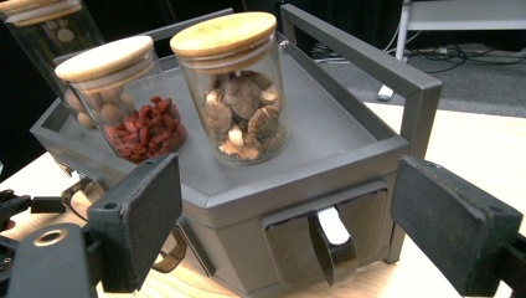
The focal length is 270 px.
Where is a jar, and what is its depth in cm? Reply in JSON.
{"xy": [112, 75], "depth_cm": 17.2}
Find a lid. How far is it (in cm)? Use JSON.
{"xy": [228, 34], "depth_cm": 15.7}
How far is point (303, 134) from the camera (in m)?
0.213
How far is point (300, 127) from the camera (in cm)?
22.2
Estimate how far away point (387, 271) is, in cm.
24.6
